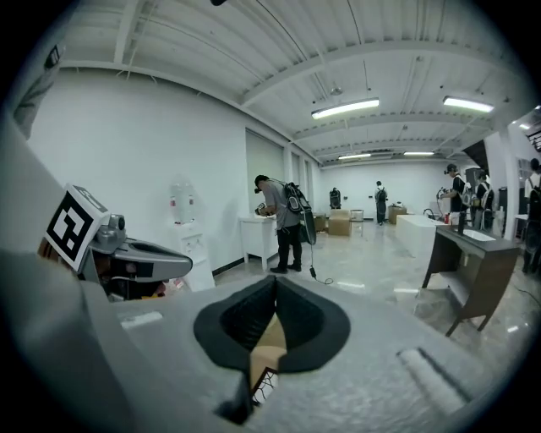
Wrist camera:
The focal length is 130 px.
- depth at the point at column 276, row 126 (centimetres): 263
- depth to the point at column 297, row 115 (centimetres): 243
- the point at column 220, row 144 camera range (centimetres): 177
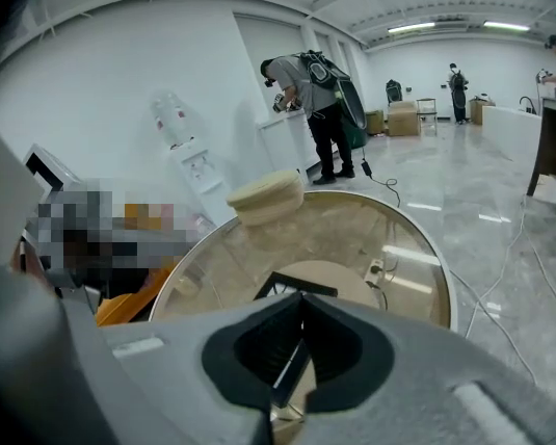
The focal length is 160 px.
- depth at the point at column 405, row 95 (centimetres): 279
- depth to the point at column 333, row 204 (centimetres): 43
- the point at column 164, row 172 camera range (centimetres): 124
